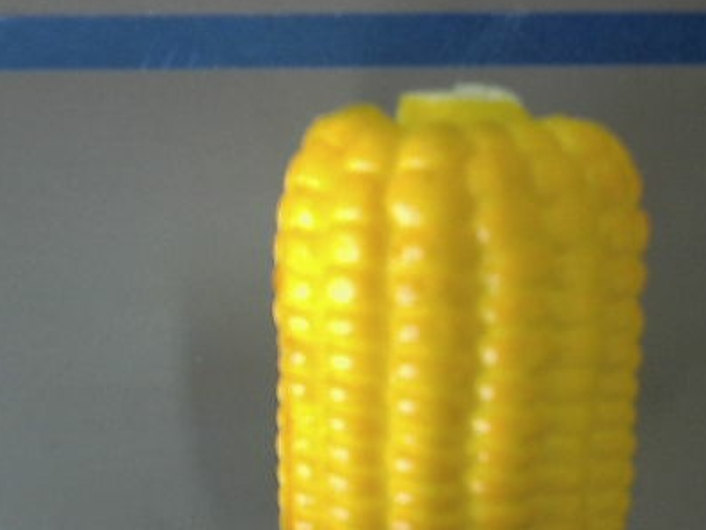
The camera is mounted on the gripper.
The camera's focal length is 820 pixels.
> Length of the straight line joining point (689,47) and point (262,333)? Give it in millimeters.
Somewhere around 99 mm.
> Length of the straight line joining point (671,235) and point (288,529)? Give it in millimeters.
Somewhere around 103 mm.
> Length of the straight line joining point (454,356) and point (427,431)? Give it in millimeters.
Somewhere around 8 mm.
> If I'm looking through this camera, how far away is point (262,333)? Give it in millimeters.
Roughly 164 mm from the viewpoint.
